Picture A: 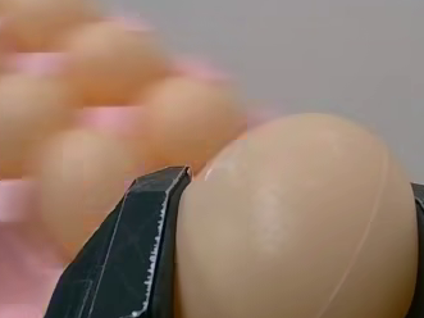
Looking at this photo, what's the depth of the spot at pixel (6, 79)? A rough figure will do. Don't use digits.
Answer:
Seven inches
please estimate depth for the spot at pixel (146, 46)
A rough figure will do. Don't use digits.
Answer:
Eight inches
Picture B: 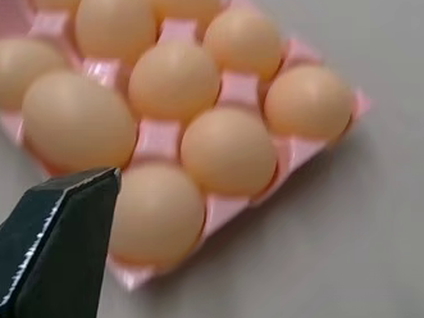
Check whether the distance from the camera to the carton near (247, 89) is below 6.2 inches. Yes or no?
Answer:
No
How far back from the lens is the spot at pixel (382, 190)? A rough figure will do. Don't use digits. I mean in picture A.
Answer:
Three inches
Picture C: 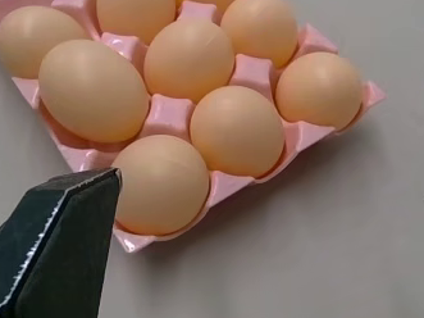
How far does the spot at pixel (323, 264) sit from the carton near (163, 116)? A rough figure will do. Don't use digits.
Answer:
Four inches
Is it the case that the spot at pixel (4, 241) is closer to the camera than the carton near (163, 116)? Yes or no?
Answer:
Yes
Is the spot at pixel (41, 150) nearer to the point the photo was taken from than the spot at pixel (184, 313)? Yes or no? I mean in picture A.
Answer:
No
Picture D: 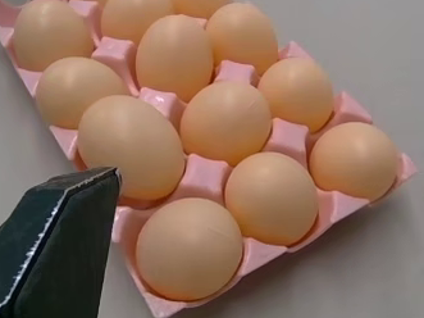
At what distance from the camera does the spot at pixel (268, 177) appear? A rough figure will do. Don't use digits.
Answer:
Eight inches
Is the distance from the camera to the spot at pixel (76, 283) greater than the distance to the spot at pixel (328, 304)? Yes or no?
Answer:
No
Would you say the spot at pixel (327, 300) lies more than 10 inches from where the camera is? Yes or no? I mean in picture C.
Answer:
No
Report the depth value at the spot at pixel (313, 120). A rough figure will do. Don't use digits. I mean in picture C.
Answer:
Nine inches
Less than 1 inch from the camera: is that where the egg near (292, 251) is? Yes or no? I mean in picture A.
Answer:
No
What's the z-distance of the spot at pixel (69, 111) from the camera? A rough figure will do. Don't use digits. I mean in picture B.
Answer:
Eight inches
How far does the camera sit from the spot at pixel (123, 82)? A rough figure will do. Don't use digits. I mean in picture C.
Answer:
Eight inches
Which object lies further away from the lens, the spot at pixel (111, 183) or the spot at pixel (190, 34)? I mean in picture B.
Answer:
The spot at pixel (190, 34)
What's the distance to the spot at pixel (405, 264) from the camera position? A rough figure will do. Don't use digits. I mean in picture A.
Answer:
Three inches
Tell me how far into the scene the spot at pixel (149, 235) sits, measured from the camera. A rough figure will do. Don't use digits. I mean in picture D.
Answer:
Eight inches
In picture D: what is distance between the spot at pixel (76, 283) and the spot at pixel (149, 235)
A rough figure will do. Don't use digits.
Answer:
Five inches
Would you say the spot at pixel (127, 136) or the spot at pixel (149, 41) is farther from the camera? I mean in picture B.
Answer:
The spot at pixel (149, 41)
